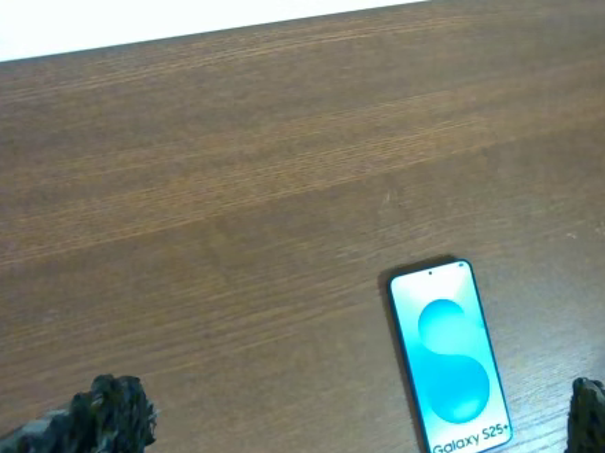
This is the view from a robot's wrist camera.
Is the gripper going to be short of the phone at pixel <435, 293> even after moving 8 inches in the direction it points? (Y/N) Y
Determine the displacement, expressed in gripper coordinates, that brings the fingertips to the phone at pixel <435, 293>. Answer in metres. It's 0.057 metres right, 0.125 metres down and 0.247 metres forward.
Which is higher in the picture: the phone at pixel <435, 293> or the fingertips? In the picture, the phone at pixel <435, 293> appears higher than the fingertips.
